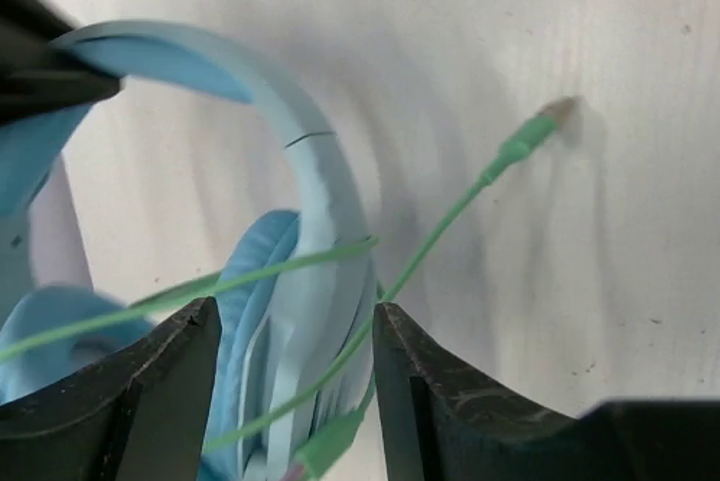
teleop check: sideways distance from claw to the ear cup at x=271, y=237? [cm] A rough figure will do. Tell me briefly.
Should be 1 centimeter to the left.
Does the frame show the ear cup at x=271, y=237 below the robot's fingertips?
No.
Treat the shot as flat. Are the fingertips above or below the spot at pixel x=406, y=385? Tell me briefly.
In the shot, the fingertips are above the spot at pixel x=406, y=385.
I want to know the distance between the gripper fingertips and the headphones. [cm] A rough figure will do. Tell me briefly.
Around 4 centimeters, I'd say.
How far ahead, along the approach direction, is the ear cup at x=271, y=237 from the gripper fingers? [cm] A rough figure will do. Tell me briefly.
5 centimeters or so.
